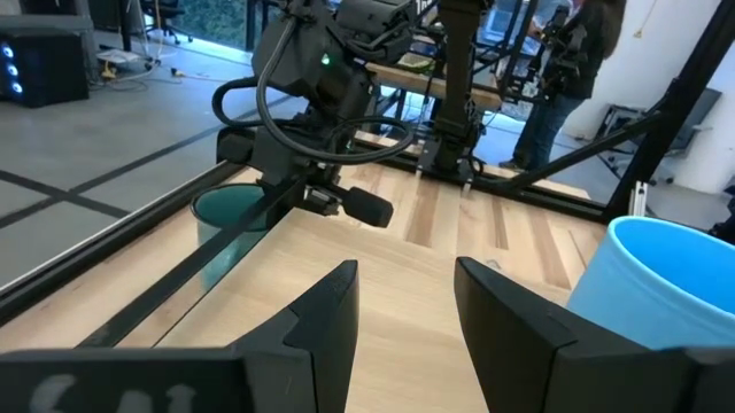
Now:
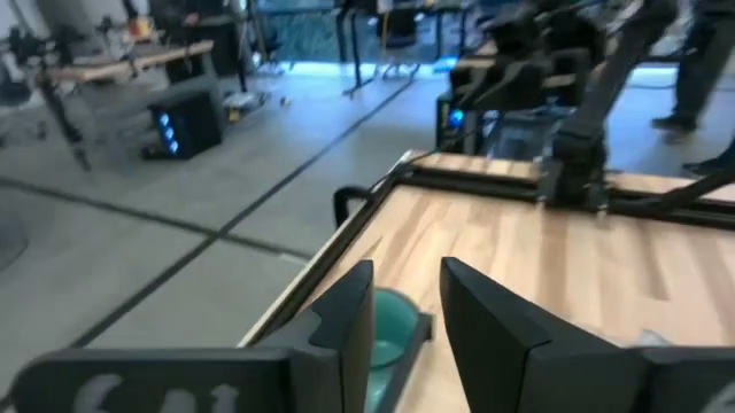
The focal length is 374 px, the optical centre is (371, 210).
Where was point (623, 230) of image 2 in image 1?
[481, 200]
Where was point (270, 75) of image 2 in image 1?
[163, 41]
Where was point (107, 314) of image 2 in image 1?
out of view
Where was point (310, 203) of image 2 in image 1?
[189, 179]
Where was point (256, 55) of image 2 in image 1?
[148, 18]
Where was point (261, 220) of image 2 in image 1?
[124, 188]
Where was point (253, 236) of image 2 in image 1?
[111, 203]
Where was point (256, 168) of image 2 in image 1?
[129, 133]
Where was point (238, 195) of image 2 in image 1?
[100, 157]
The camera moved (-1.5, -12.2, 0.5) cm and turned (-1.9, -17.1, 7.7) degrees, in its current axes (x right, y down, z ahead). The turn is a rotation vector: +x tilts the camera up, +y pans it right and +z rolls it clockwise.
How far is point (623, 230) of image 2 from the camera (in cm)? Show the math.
Same point in image 1: (481, 200)
Lens distortion: small
With the camera's turn undone = (481, 200) rotated by (1.9, 17.1, -7.7) degrees = (615, 160)
Parallax in y = 160 - 230 = -70 px
Pixels from centre = 160 - 210 = -50 px
Depth = (focal length * move down - pixels from centre * move ahead) / parallax = (374 * (-12.2) - (-50) * 0.5) / (-70) = (-4562.8 - (-25)) / (-70) = -4537.8 / (-70) = 64.8 cm
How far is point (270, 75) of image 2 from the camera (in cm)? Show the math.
Same point in image 1: (163, 41)
Lens distortion: small
With the camera's turn undone = (163, 41) rotated by (1.9, 17.1, -7.7) degrees = (271, 66)
Parallax in y = 66 - 75 = -9 px, too small to triangulate
Depth by eye ~ 572.0 cm
